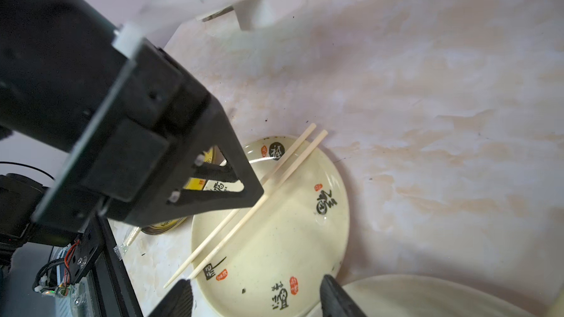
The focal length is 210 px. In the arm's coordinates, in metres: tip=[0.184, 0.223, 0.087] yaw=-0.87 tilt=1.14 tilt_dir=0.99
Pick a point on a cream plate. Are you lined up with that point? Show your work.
Cream plate: pixel (287, 249)
Going straight down, the gripper lands at: (304, 300)
Offset right in the image ≈ -0.014 m
Offset up in the image ≈ 0.034 m
Image right, in the arm's axes = (cos(yaw), sin(yaw)) = (cos(-0.87), sin(-0.87)) = (0.645, -0.764)
Image up, in the arm's axes = (-sin(yaw), cos(yaw)) = (0.764, 0.645)
Move = offset right × image right + offset up × image up = -0.014 × (0.645, -0.764) + 0.034 × (0.764, 0.645) = (0.017, 0.033) m
New position = tip + move = (0.184, 0.223) + (0.017, 0.033) = (0.201, 0.256) m
Length of the move = √(0.017² + 0.033²) = 0.037 m
Lined up (within 0.02 m)? 0.037 ≥ 0.02, so no
